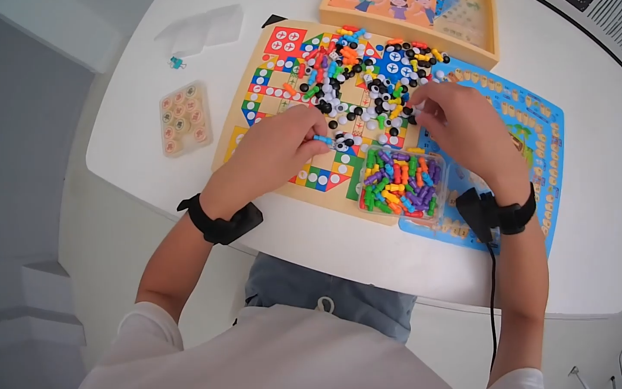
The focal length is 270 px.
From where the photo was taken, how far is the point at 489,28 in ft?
1.068

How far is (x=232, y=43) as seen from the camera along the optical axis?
399mm

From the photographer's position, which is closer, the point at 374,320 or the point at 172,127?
the point at 172,127

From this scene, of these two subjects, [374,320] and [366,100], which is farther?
[374,320]

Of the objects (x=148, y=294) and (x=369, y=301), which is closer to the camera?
(x=148, y=294)

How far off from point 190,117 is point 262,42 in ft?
0.568

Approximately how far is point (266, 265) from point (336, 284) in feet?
0.496

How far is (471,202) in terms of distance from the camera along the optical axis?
27.2 cm

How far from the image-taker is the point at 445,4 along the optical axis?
0.343 metres

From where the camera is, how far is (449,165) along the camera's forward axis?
0.329 m

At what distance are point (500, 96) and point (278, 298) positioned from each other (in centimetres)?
52.7

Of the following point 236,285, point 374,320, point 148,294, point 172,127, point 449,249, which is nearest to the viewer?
point 148,294

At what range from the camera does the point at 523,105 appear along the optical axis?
0.321m

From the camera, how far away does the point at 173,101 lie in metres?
0.383

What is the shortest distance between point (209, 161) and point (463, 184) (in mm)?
387

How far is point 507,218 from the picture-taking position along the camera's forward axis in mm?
228

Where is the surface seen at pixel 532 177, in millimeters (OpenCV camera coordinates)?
(357, -23, 317)

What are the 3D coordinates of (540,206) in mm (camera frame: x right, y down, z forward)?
(370, 26, 311)

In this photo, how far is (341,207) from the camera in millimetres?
360

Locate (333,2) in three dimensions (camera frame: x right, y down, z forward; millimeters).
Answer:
(34, -328, 367)

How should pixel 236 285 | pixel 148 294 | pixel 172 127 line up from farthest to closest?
1. pixel 236 285
2. pixel 172 127
3. pixel 148 294

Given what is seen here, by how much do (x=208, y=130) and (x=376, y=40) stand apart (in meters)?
0.306

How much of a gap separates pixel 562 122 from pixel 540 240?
0.273m
